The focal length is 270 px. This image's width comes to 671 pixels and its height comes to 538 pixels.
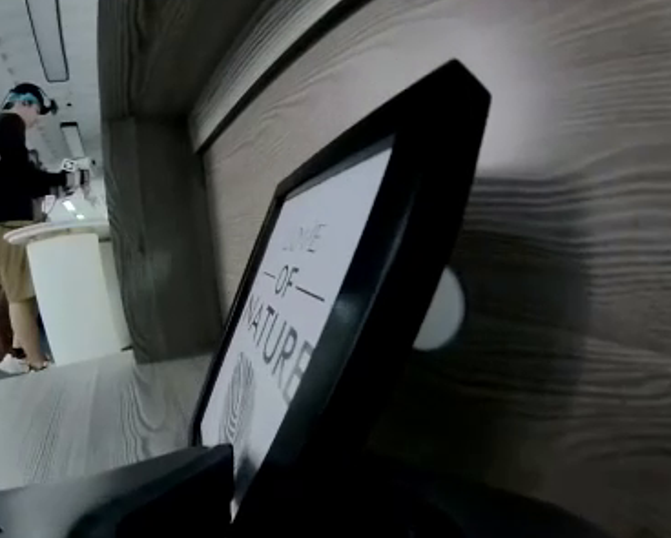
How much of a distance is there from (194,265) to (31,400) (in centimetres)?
27.8

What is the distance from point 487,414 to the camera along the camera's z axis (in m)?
0.11

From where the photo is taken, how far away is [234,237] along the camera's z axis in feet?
0.97

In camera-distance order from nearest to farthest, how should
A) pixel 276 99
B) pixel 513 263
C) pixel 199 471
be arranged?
1. pixel 199 471
2. pixel 513 263
3. pixel 276 99

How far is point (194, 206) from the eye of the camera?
33.7cm

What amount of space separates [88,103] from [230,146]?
3821mm

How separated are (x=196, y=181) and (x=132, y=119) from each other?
0.390 feet

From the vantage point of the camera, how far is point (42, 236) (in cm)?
65.0

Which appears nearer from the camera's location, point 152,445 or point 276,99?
point 152,445

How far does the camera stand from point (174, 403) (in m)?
0.21

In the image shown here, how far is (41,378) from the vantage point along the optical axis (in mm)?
222

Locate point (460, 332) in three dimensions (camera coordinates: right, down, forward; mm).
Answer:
(58, 28, 125)

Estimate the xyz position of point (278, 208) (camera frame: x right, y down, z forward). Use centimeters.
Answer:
(-3.3, -3.6, 16.0)

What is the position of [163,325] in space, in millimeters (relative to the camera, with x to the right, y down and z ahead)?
(-226, 71, 310)

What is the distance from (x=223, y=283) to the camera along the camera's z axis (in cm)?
33.6

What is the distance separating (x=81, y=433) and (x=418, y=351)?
28.3 centimetres

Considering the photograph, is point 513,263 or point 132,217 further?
point 132,217

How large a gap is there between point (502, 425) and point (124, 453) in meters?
0.25

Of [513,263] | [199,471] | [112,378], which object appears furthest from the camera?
[112,378]

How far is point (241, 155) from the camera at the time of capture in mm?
264

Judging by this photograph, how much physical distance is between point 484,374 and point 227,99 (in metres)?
0.30

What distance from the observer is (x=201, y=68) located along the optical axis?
0.24 m

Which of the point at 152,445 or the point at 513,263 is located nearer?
the point at 513,263
